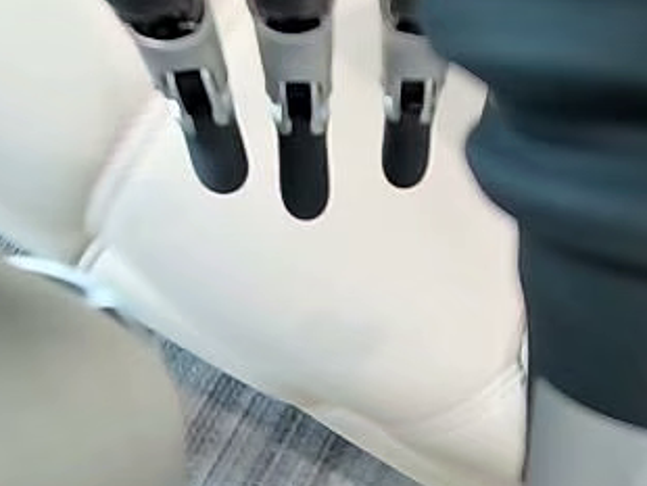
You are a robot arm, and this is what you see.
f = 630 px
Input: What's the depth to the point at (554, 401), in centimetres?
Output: Depth: 7.2 cm.
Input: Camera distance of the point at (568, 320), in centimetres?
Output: The depth is 6.5 cm.
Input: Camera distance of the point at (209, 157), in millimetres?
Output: Depth: 168 mm.
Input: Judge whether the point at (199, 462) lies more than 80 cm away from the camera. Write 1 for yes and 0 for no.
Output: 0
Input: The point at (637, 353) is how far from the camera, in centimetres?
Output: 6.2 cm, roughly.
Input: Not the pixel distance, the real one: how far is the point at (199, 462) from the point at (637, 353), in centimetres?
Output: approx 62.0 cm
